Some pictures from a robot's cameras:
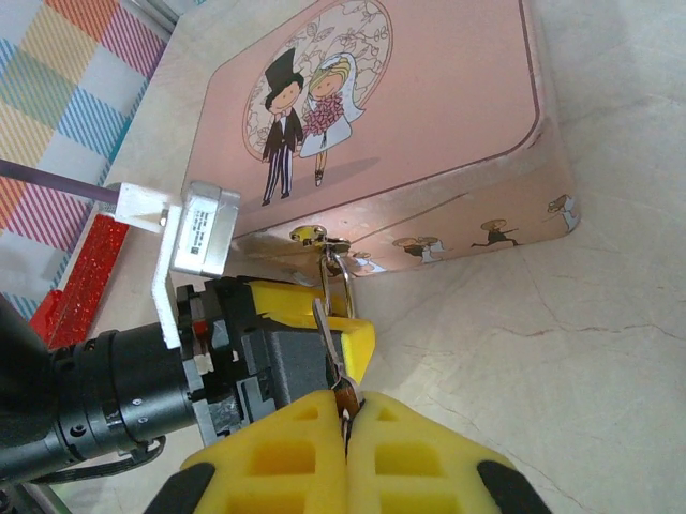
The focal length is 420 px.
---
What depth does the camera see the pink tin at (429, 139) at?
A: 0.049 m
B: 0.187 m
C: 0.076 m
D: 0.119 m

B

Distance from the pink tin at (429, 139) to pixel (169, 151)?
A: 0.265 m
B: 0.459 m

B

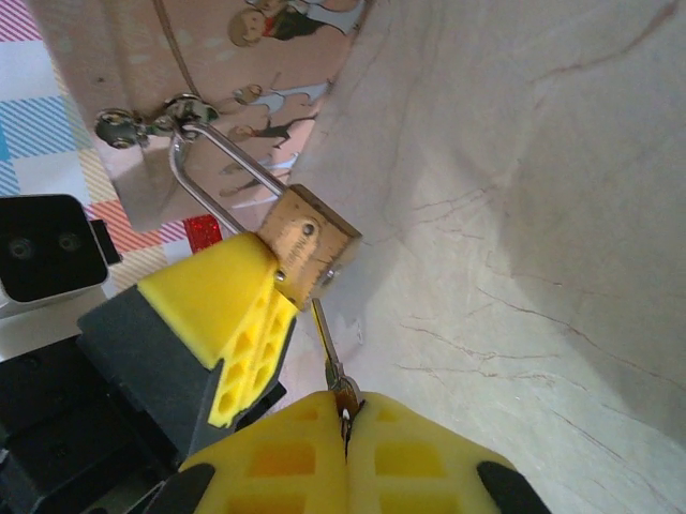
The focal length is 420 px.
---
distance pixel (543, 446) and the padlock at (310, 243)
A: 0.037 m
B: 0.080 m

B

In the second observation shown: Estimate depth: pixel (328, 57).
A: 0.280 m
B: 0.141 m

B

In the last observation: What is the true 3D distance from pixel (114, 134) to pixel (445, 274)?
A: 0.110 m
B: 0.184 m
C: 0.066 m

A

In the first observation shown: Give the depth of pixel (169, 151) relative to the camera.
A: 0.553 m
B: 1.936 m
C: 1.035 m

A

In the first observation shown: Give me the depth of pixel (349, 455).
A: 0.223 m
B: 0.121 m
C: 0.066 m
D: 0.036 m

C

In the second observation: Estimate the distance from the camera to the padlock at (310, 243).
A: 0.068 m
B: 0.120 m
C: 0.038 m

B

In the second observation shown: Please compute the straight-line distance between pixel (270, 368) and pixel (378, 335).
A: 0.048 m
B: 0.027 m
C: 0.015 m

A

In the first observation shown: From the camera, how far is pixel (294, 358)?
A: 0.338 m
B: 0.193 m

B

